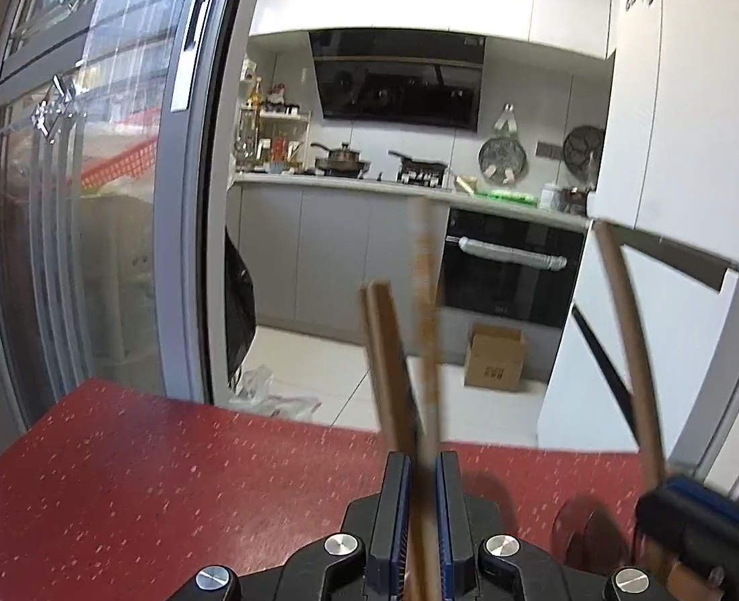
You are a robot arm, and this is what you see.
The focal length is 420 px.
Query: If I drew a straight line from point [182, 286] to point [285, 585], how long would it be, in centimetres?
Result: 44.5 centimetres
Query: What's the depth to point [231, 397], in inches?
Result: 29.0 inches
